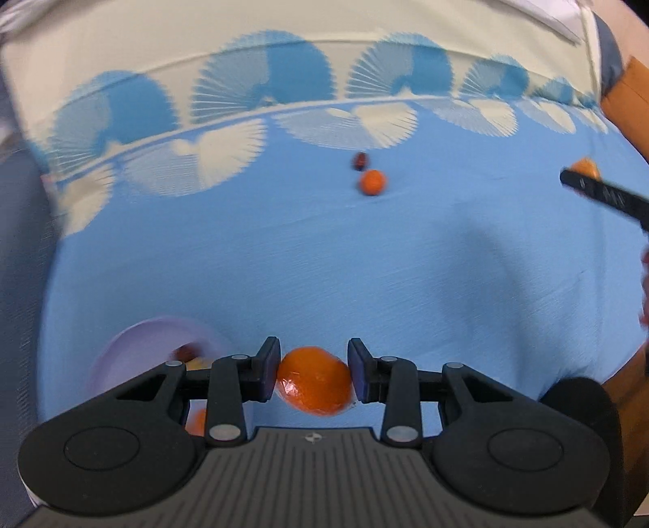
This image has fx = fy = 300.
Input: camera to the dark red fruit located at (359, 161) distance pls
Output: 42.8 centimeters
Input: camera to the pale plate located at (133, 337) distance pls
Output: 29.1 centimeters
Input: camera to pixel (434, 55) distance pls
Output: 48.7 centimeters
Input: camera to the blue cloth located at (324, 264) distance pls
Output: 35.5 centimeters
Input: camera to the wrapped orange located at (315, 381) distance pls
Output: 12.4 centimeters
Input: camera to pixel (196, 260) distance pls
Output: 36.6 centimeters
